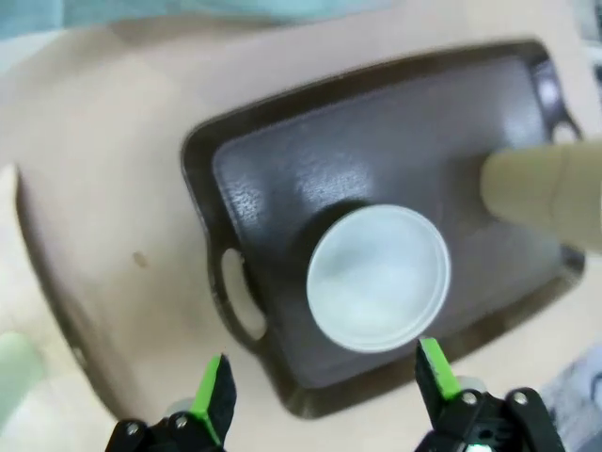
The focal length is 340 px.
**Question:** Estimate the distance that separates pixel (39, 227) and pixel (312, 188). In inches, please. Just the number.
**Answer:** 10.6

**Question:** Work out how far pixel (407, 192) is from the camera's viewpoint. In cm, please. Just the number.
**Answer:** 29.4

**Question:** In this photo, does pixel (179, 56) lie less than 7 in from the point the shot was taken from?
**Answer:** no

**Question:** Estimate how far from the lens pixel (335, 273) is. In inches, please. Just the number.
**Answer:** 10.6

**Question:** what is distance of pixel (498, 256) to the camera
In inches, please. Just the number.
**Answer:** 12.5

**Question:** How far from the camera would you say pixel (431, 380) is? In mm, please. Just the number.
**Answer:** 109

